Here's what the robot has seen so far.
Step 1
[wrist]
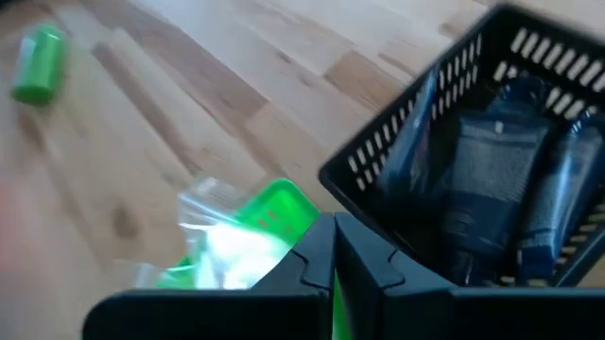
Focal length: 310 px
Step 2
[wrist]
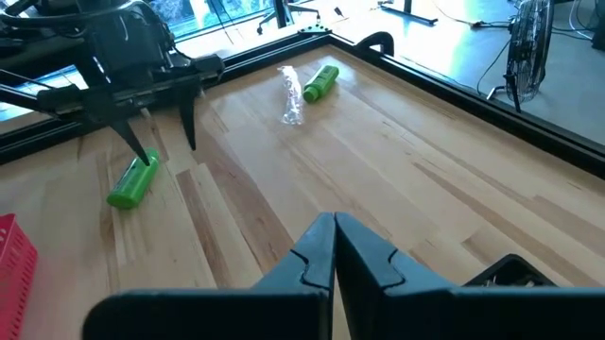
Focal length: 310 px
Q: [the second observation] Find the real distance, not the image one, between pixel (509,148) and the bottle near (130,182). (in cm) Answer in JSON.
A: {"value_cm": 48.6}
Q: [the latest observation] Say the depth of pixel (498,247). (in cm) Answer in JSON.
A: {"value_cm": 29.2}
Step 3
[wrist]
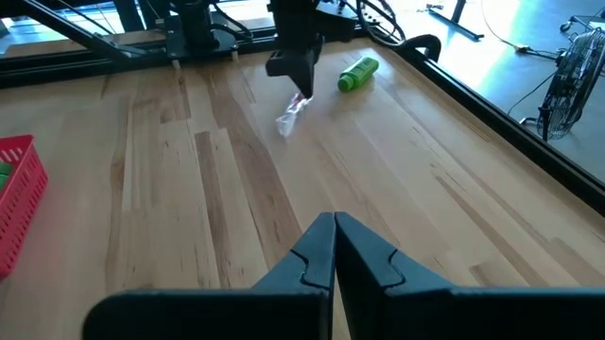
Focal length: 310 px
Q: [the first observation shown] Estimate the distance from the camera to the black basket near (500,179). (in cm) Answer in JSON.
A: {"value_cm": 16.0}
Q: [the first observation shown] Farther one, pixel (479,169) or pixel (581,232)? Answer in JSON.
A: {"value": "pixel (479,169)"}
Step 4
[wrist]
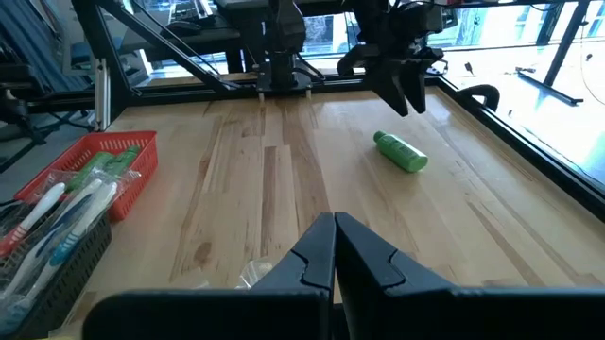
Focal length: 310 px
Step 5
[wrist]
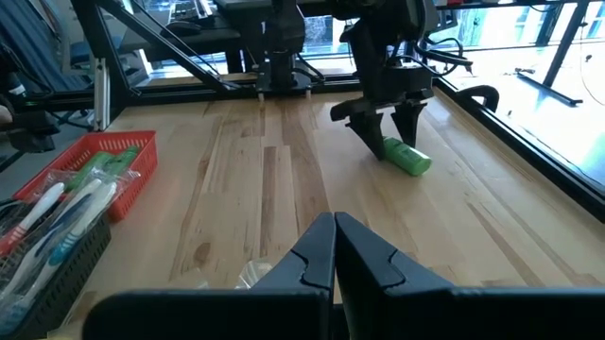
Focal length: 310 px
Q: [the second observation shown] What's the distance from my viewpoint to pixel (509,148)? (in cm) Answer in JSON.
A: {"value_cm": 38.6}
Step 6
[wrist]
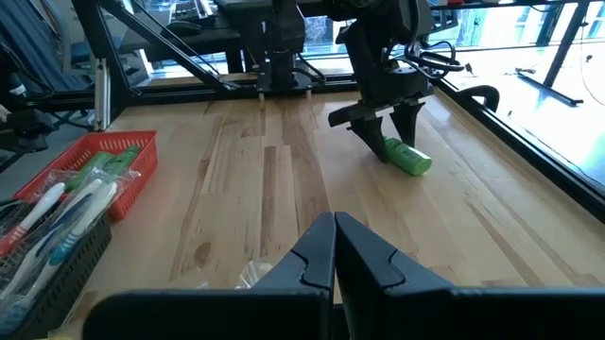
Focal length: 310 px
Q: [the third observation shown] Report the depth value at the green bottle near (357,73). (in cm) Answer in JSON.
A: {"value_cm": 50.5}
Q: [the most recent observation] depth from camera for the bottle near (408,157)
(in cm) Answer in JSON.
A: {"value_cm": 44.8}
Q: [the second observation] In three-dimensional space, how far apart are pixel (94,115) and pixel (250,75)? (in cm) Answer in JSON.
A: {"value_cm": 36.7}
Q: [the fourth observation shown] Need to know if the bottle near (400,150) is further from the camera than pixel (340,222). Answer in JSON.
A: {"value": true}
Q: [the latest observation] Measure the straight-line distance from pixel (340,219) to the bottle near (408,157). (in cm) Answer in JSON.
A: {"value_cm": 37.8}
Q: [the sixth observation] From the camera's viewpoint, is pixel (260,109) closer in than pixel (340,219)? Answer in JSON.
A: {"value": false}
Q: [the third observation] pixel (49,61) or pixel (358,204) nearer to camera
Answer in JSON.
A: {"value": "pixel (358,204)"}
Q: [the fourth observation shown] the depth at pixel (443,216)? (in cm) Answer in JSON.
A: {"value_cm": 38.0}
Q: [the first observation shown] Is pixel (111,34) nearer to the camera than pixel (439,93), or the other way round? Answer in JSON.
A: {"value": "pixel (439,93)"}
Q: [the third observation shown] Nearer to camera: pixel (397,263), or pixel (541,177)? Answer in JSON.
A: {"value": "pixel (397,263)"}
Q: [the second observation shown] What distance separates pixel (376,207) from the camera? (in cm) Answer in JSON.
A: {"value_cm": 34.6}
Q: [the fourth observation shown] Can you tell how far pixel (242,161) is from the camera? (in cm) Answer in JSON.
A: {"value_cm": 49.4}
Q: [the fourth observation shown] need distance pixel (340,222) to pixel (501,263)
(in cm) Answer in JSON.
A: {"value_cm": 31.1}
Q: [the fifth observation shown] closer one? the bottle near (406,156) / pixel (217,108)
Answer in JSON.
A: {"value": "bottle near (406,156)"}
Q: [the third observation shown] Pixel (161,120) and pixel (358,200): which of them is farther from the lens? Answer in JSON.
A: {"value": "pixel (161,120)"}
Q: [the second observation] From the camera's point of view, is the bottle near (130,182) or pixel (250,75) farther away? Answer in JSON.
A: {"value": "pixel (250,75)"}
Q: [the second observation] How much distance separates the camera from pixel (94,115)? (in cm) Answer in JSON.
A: {"value_cm": 30.5}
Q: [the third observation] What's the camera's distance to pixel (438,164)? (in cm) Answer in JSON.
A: {"value_cm": 39.0}
